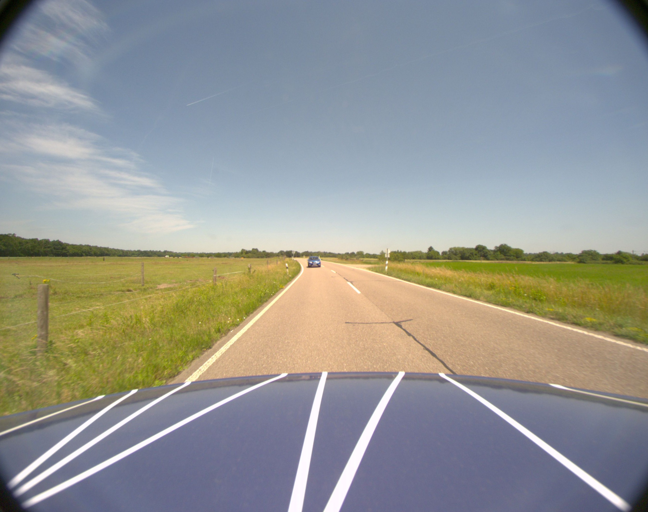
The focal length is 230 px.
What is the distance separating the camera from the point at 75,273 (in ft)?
74.9

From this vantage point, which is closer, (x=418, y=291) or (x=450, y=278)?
(x=418, y=291)

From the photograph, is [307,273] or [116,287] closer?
[116,287]

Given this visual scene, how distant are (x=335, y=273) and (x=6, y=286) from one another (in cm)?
2167

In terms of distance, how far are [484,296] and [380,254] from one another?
230 ft

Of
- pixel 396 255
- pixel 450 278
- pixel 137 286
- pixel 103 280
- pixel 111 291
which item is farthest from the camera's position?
pixel 396 255

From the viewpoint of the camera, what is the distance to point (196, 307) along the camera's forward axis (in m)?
7.20

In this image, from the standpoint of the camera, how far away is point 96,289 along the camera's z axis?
1336cm

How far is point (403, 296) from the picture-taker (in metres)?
9.08

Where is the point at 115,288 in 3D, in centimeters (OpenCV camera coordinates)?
(-1283, 181, 1391)

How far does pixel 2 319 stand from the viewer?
7.70 meters

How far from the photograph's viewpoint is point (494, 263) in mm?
64823

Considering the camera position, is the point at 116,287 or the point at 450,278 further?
the point at 116,287

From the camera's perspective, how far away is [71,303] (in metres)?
10.2

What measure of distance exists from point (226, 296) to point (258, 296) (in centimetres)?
134

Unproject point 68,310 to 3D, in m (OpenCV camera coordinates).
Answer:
(-10.07, 2.02, 8.91)

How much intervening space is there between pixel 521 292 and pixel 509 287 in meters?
0.47

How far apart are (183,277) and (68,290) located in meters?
8.84

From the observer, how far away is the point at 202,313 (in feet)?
20.2

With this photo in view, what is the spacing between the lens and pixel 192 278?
20.1 metres

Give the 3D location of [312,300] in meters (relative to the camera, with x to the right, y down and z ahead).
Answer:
(-0.47, 1.60, 8.62)

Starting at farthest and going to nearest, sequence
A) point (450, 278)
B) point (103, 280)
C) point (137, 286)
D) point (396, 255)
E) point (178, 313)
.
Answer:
point (396, 255) → point (103, 280) → point (137, 286) → point (450, 278) → point (178, 313)

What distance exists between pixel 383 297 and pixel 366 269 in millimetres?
17048
